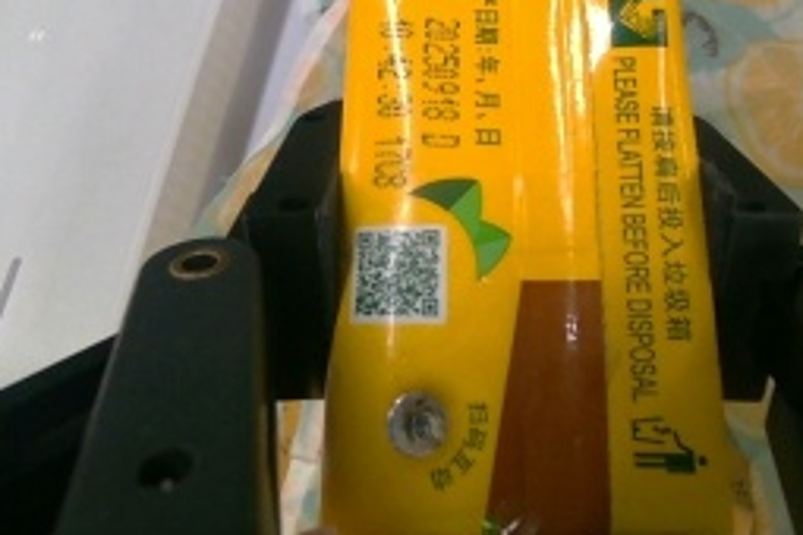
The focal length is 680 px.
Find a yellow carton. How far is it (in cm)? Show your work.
Position in the image: (527, 416)
Edge pixels: (351, 251), (703, 251)
Apparent span = 703 - 351 = 352 px
Physical span ≈ 4.5 cm
Depth = focal length * physical span / apparent span = 680 * 4.5 / 352 = 8.7 cm
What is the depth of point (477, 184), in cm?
9.0
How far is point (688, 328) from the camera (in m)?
0.083
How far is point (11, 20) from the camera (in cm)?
31.2
